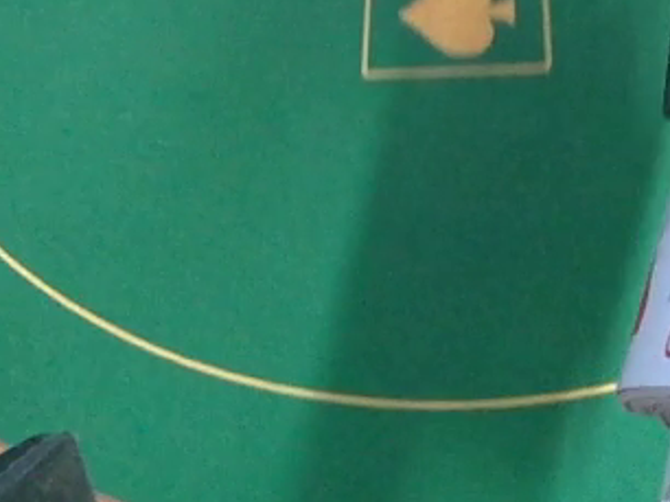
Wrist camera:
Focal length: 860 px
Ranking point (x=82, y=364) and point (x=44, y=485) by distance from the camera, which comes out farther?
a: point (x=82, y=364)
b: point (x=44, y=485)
a

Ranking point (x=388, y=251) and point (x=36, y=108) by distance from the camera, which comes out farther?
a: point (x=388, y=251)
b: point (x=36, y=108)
b

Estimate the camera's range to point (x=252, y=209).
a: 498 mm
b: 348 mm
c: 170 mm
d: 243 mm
d

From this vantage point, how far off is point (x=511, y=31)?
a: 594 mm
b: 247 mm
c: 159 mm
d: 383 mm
b

